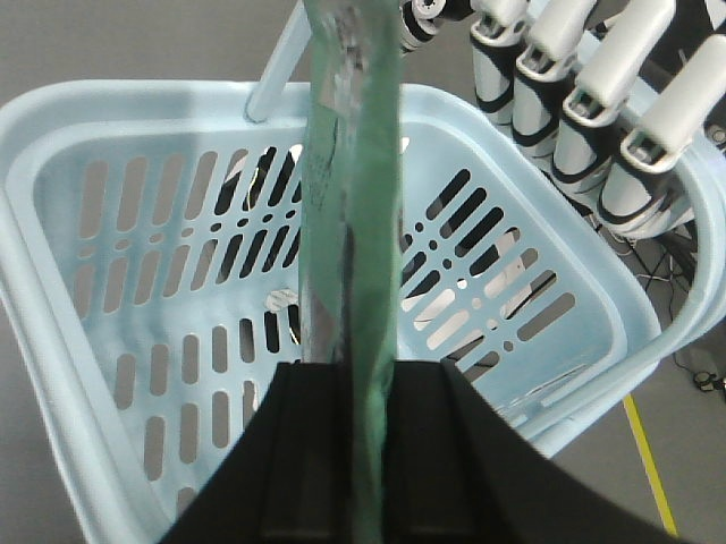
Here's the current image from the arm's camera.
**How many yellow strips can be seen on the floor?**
Just one.

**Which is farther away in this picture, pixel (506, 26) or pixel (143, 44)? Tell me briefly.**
That's pixel (143, 44).

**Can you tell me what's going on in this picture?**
A dark gripper holds a long green item over a pale blue slotted plastic basket, with some chunky white and black mechanical-looking parts at the upper right and a grey floor below.

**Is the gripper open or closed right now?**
It looks closed, with its dark fingers together around something green.

